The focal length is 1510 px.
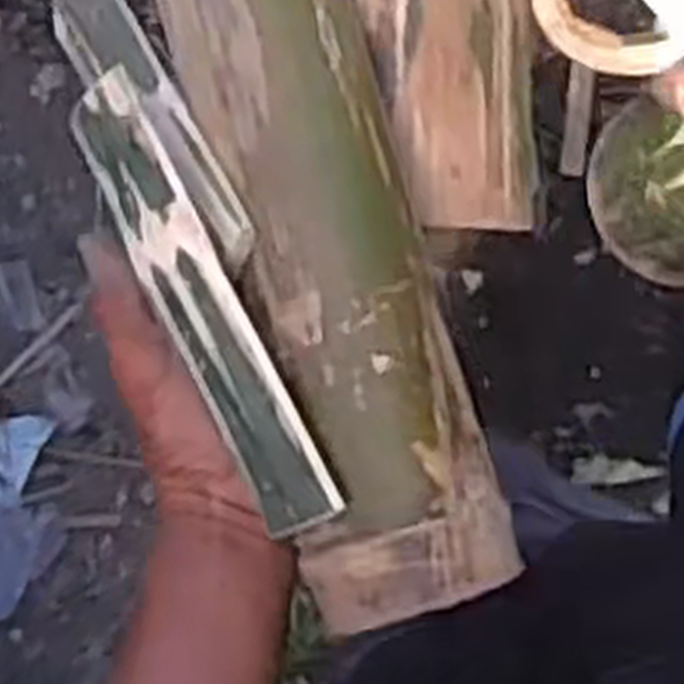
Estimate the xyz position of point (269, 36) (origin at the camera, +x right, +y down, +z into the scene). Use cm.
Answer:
(-2.5, -10.7, 52.8)

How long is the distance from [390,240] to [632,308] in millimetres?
918

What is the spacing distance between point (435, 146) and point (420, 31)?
0.145 ft

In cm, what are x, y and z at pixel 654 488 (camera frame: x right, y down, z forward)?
(29.4, 13.7, 141.7)

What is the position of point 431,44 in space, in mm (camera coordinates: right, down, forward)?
(34, -113, 573)

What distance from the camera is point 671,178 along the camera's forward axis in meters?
0.641

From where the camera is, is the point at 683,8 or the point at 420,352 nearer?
the point at 420,352

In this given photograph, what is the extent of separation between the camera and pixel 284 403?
1.626 feet

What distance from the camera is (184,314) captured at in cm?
51.2

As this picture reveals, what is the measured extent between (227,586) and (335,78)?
0.605 feet

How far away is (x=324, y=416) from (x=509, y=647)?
16.5 cm

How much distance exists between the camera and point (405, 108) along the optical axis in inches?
22.54

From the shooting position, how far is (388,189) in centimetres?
52.5

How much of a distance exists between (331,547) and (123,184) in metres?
0.142

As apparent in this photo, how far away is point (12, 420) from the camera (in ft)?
5.189

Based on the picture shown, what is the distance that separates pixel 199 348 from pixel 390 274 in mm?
70

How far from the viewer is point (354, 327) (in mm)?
509

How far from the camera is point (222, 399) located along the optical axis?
1.674 feet

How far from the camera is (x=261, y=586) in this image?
54.9 cm
